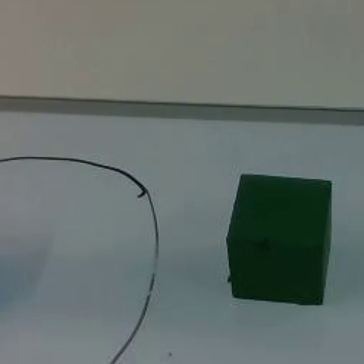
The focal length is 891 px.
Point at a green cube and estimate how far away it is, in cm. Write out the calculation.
Pixel: (279, 238)
Endpoints: (274, 301), (283, 176)
Apparent span = sqrt((283 - 274)**2 + (301 - 176)**2) = 125 px
True span ~ 6.7 cm
Distance = focal length * true span / apparent span = 891 * 6.7 / 125 = 47.8 cm
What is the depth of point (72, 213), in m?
0.540
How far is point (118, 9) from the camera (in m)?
0.692
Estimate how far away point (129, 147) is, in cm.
57.8
